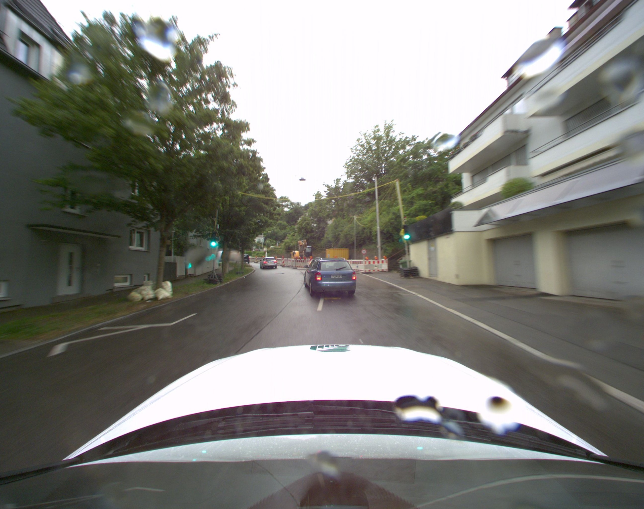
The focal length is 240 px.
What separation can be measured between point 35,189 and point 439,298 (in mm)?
14500

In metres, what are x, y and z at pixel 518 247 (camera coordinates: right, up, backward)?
(7.47, 0.23, -9.39)

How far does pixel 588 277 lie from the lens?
6951 mm

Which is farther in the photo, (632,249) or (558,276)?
(558,276)

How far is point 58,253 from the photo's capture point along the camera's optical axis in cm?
917

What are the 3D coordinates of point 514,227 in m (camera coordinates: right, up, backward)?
(7.10, 0.95, -9.12)

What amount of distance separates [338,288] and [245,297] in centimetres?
386

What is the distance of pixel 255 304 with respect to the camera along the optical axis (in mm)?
7881

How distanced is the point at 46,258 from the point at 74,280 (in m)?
2.68

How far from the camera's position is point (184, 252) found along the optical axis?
19.8 metres

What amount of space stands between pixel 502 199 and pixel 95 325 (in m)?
13.9

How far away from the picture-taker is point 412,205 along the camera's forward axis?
77.9 ft

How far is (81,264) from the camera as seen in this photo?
10225 millimetres

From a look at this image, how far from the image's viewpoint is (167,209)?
375 inches

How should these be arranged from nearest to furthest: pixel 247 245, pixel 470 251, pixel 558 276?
pixel 558 276 < pixel 470 251 < pixel 247 245

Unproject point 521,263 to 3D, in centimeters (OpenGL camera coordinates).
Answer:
(748, -38, -923)

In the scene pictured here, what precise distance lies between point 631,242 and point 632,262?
50 centimetres

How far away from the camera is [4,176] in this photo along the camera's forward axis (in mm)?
7725

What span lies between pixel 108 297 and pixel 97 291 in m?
1.10

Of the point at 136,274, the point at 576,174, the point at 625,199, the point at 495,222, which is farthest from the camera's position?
the point at 136,274

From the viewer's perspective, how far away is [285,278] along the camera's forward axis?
16124 millimetres

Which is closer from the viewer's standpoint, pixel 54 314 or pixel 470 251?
pixel 54 314

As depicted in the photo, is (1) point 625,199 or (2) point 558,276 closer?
(1) point 625,199
